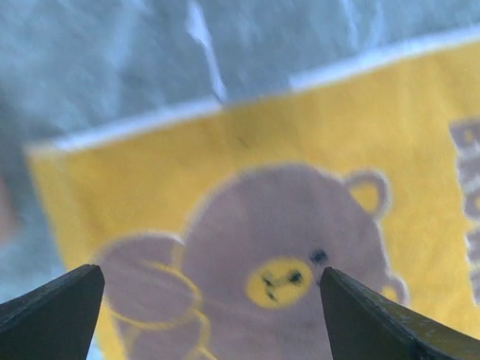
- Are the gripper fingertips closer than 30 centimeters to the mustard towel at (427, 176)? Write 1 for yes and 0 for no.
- 1
